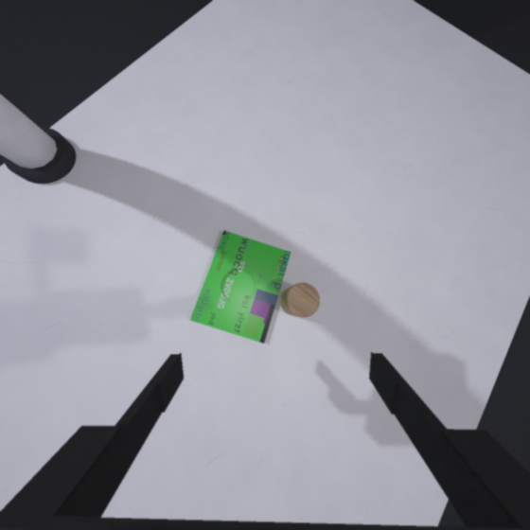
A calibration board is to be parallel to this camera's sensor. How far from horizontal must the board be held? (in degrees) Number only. 13
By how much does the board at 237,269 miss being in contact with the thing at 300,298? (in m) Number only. 0.005
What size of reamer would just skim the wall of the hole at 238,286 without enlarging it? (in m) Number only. 0.052
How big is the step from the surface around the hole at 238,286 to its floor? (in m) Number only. 0.005
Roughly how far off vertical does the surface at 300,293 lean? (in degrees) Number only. 90
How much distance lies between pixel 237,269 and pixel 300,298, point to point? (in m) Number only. 0.107
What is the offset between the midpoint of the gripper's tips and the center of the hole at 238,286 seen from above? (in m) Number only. 0.072
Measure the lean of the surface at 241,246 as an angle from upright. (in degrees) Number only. 90
